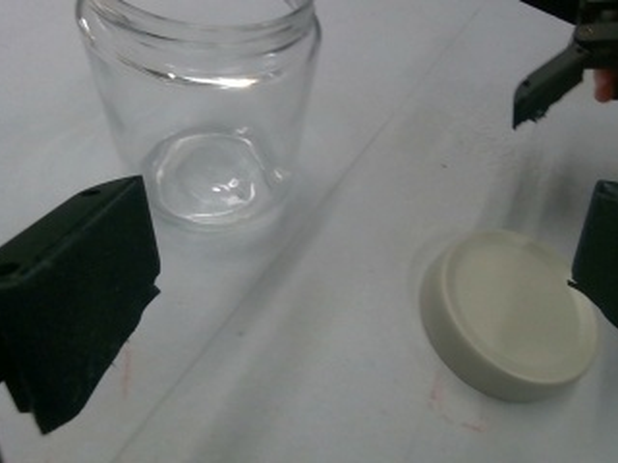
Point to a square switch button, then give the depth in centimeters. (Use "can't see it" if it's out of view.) can't see it
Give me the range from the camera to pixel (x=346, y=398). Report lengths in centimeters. 17.3cm
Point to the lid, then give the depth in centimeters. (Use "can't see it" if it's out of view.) (x=508, y=313), 18.6cm
